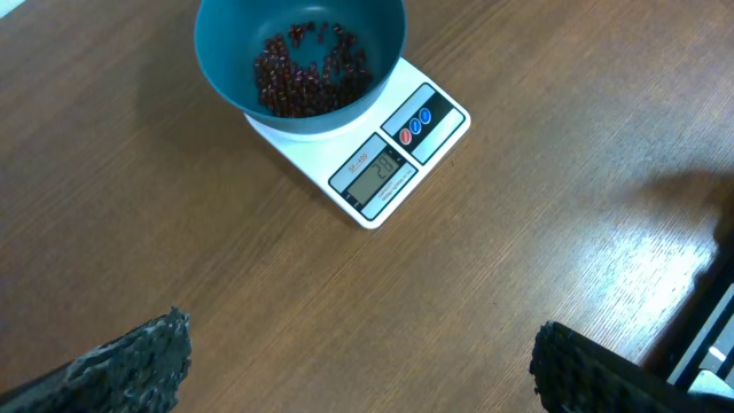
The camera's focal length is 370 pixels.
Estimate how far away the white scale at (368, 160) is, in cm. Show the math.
Actual size: about 15.2 cm
Opposite edges: (308, 176), (410, 64)
Apparent size = sqrt((410 - 308)^2 + (176 - 64)^2) = 151 px
Distance = focal length * actual size / apparent size = 370 * 15.2 / 151 = 37.2 cm
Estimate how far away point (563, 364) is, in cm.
8.6
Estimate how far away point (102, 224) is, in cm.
36.1
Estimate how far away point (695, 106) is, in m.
0.382
